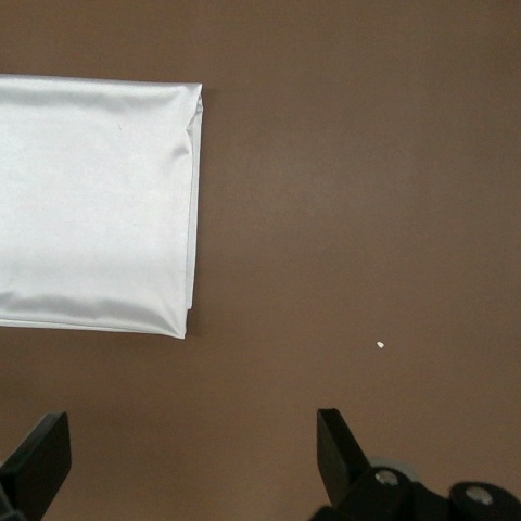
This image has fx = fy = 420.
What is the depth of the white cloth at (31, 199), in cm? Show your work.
Physical span ≈ 34.7 cm
Edges: (25, 326), (38, 77)
Span in pixels = √((38 − 25)² + (326 − 77)²) = 249 px
Distance = focal length × physical span ÷ span in pixels = 420 × 34.7 ÷ 249 = 58.5 cm
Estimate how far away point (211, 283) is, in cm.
60.3
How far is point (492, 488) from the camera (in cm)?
9.6
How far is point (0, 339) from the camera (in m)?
0.615
